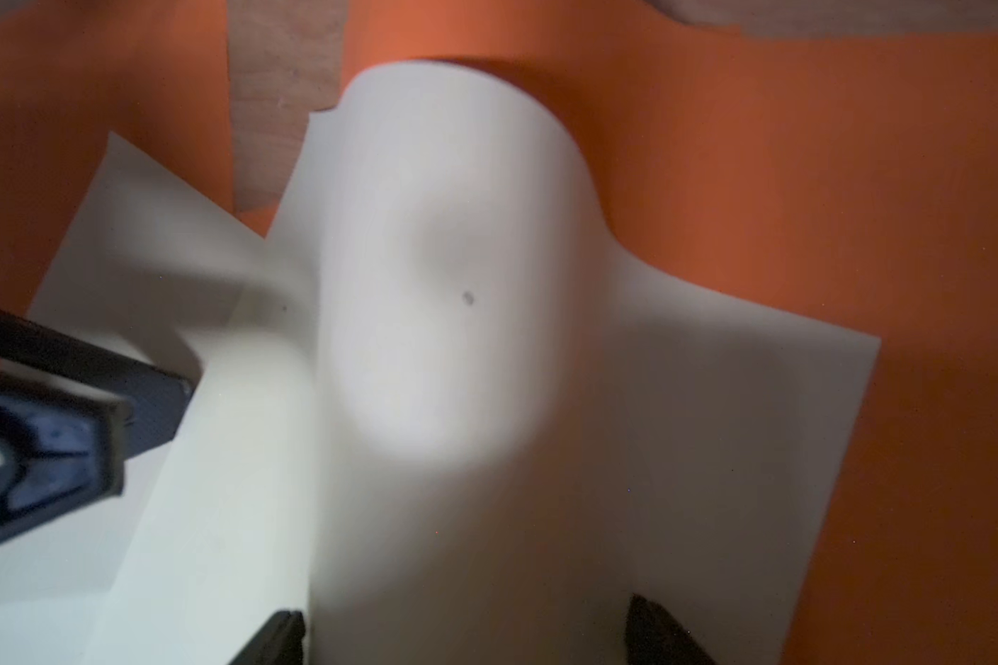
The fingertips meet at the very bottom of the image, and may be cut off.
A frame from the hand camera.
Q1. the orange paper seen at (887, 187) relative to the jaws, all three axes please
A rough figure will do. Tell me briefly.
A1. About 8 centimetres right, 7 centimetres up and 4 centimetres forward.

